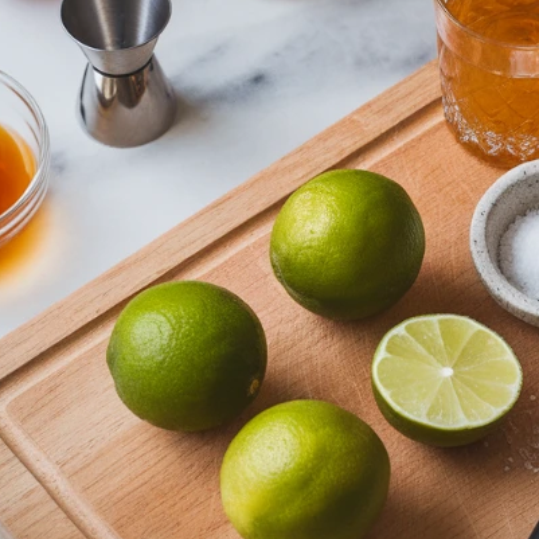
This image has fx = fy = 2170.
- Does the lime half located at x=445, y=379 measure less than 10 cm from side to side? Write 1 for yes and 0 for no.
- 1
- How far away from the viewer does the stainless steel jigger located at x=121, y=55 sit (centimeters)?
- 83.0 cm.
